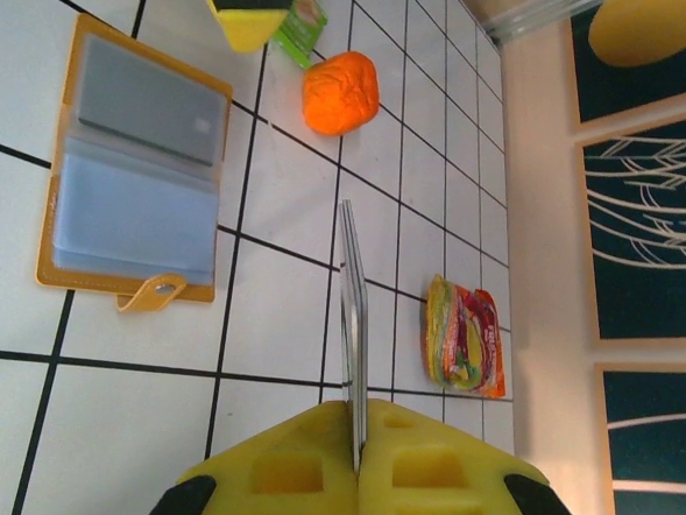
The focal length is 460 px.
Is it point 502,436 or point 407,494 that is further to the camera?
point 502,436

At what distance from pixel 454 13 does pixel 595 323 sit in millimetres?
505

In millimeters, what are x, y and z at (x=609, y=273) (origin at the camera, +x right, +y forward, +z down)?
(384, 657, 23)

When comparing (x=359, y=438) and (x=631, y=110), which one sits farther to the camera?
(x=631, y=110)

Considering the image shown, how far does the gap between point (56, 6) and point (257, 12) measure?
0.128 m

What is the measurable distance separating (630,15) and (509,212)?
368 millimetres

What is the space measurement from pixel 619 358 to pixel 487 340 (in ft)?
0.795

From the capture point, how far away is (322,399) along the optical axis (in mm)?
374

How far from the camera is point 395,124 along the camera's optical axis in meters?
0.519

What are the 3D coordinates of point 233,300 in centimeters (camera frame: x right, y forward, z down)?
(-7.7, 32.2, 3.0)

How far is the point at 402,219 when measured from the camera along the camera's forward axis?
502mm

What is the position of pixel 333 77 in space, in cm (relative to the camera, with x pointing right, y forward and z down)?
(-0.8, 37.6, -14.7)

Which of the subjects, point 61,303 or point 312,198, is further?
point 312,198

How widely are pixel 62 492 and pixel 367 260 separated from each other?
0.295 meters

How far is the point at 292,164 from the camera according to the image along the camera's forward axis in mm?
386

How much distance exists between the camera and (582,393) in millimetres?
639

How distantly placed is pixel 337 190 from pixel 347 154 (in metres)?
0.044

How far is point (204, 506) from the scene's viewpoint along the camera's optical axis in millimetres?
57

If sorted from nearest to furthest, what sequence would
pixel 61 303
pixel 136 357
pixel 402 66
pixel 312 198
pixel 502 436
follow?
pixel 61 303 → pixel 136 357 → pixel 312 198 → pixel 402 66 → pixel 502 436

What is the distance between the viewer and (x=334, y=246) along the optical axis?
411 millimetres

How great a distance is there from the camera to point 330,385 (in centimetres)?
38.3

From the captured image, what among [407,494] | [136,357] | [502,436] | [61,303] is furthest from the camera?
[502,436]

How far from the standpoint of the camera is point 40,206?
0.239m
